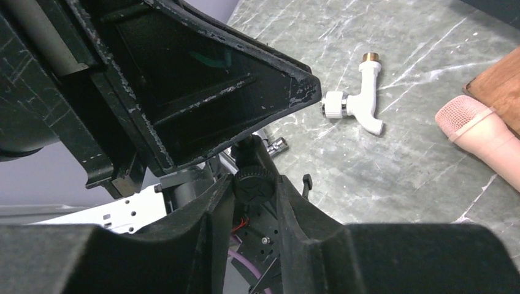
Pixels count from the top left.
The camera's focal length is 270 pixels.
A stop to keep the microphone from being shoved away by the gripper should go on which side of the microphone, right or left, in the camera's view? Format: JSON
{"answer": "right"}
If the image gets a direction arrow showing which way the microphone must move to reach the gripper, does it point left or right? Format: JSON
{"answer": "left"}
